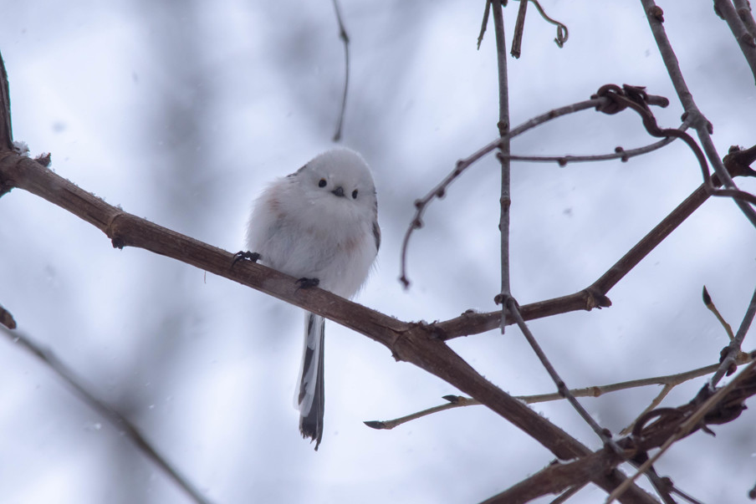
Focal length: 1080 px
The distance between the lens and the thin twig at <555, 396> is 49.3 cm.
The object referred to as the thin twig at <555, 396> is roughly 18.0 cm long.
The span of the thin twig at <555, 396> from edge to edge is 0.4 cm.
